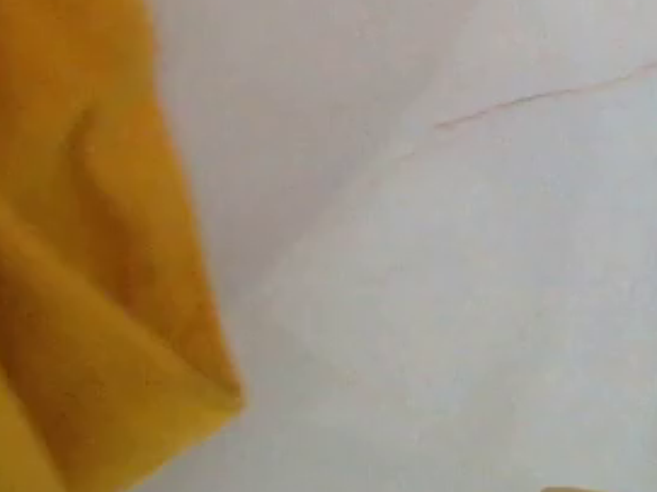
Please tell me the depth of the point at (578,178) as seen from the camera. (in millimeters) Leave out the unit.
178
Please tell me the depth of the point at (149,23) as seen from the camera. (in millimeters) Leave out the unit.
136
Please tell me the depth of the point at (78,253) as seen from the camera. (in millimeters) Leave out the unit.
133
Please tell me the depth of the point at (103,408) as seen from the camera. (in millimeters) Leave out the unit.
131
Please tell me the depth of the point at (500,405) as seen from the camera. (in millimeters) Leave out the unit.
177
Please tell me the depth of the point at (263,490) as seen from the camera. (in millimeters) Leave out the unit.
158
